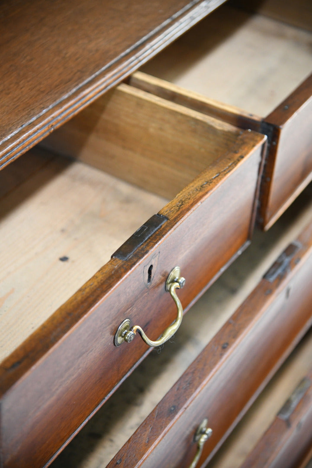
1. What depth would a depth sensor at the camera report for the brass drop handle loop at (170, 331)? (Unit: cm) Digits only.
70.7
